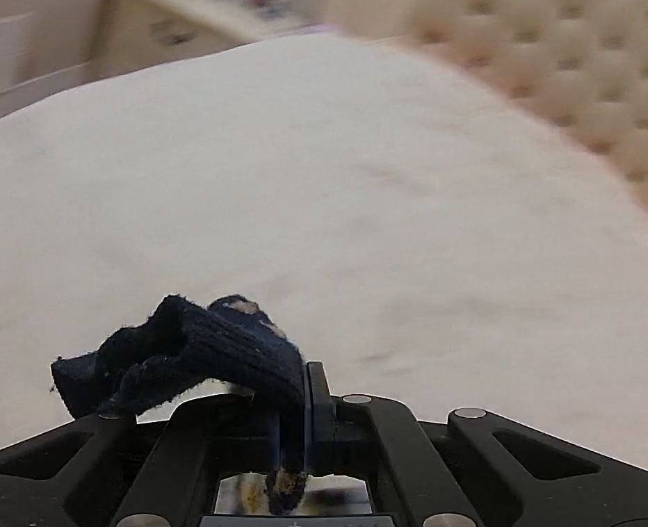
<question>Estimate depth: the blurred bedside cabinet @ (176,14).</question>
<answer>approximately 48 inches</answer>
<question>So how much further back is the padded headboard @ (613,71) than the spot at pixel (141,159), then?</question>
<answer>approximately 28 inches</answer>
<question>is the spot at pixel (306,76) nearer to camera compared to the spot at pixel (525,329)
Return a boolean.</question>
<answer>false</answer>
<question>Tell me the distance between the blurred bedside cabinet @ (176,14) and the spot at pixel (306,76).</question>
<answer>approximately 24 inches</answer>
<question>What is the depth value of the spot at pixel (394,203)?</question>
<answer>approximately 27 inches</answer>
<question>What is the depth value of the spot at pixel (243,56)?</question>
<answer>approximately 31 inches</answer>
